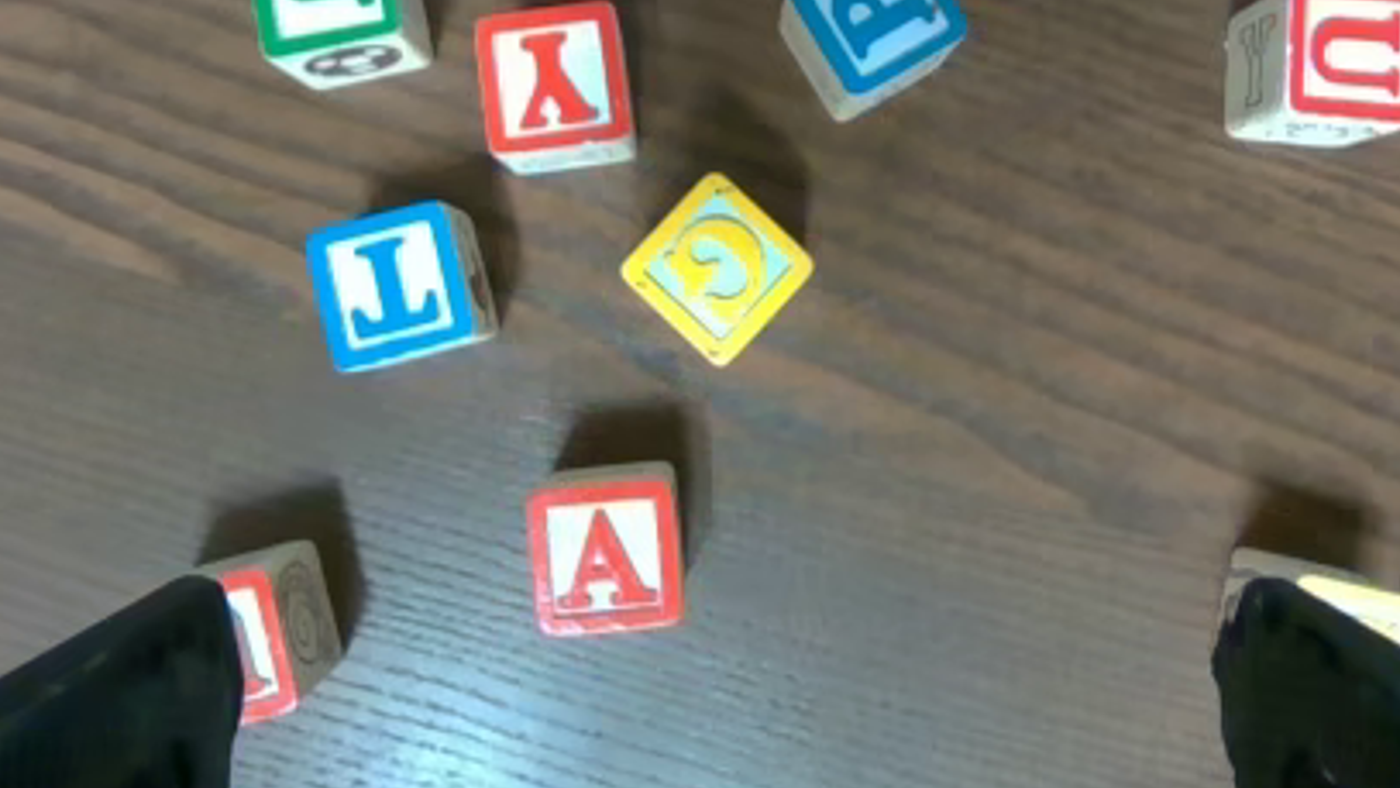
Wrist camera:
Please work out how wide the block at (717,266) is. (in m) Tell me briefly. Looks like 0.030 m.
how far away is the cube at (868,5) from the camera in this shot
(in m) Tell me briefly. 0.238 m or so.
